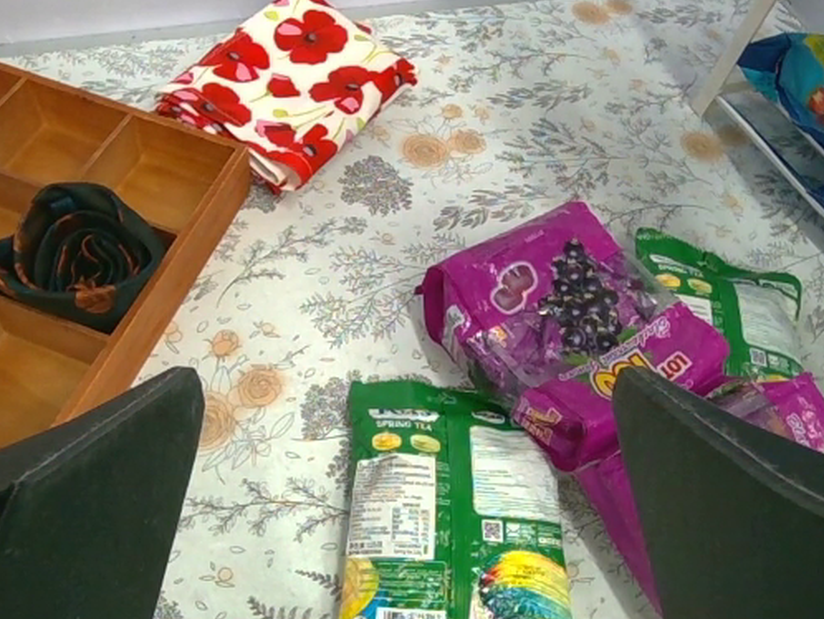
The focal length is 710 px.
Does the end effector need a leftward or rightward shift to align with the green bag seen at (455, 583)? Format: JSON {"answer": "right"}
What's the approach-axis offset to the magenta-purple bag seen at (548, 313) from the fingertips? Measure in inches. Format: JSON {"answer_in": 7.6}
In gripper-forward terms, how far away is the green bag seen at (455, 583) from the tips? Measure in inches. Format: JSON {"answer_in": 1.5}
